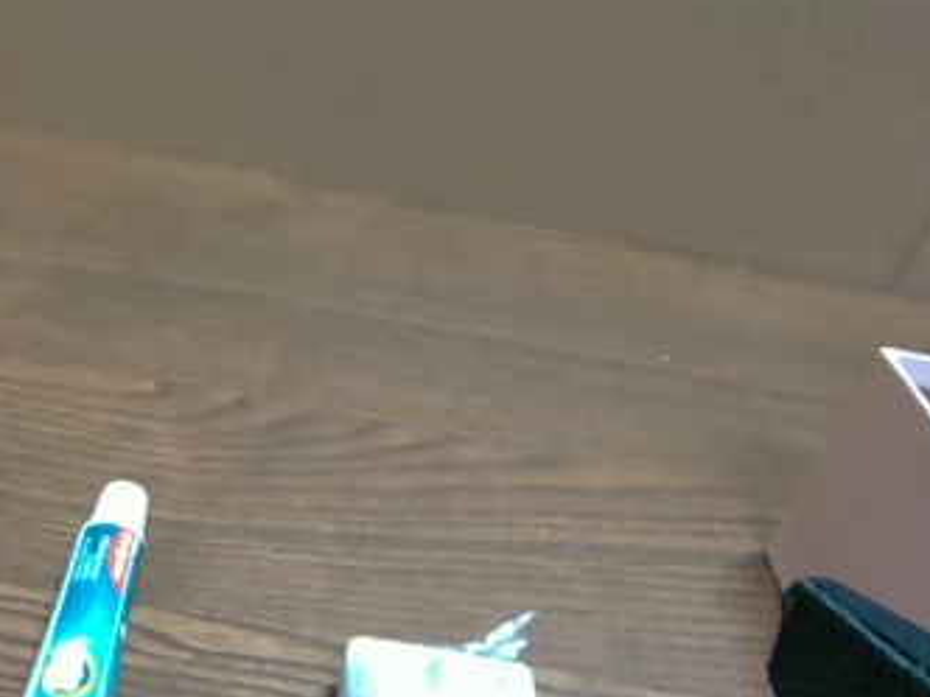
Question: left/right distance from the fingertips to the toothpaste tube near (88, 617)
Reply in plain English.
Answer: Measured sideways from the fingers, the position of the toothpaste tube near (88, 617) is 7.3 centimeters left.

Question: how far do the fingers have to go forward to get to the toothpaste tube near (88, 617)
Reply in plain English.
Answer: The forward offset of the toothpaste tube near (88, 617) from the gripper's fingertips along the tool axis is 12.7 centimeters.

